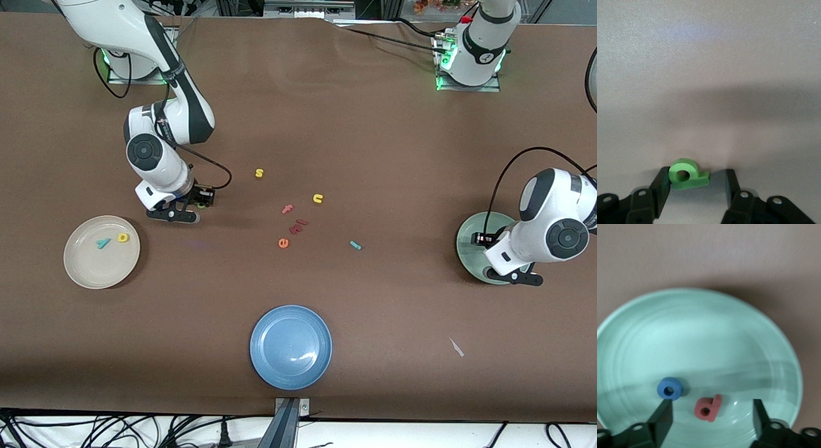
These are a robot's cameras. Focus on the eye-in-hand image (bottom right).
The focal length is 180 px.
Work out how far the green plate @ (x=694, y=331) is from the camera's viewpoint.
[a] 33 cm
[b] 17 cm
b
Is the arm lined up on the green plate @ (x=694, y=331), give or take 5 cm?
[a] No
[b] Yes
a
